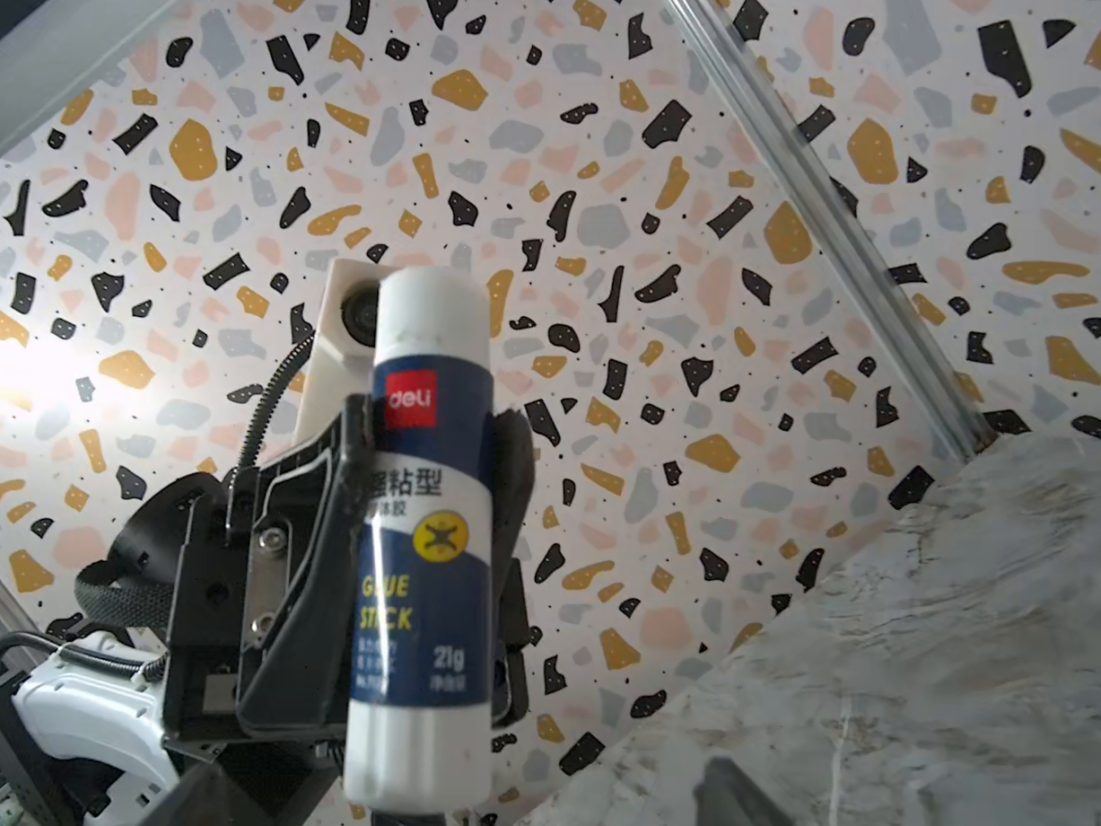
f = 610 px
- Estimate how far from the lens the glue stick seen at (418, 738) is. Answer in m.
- about 0.096 meters
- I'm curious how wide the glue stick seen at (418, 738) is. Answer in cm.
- about 2.3 centimeters
